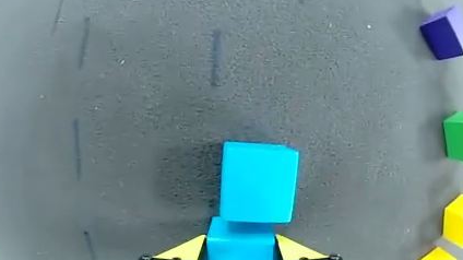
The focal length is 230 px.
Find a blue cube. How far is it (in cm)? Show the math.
Pixel: (259, 173)
Edges: (256, 222), (261, 144)
Apparent span = √((261 − 256)² + (222 − 144)²) = 78 px
True span ≈ 3.2 cm
Distance from the camera = focal length × true span ÷ apparent span = 230 × 3.2 ÷ 78 = 9.4 cm
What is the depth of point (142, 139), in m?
0.116
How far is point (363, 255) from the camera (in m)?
0.130
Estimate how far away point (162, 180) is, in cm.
11.8
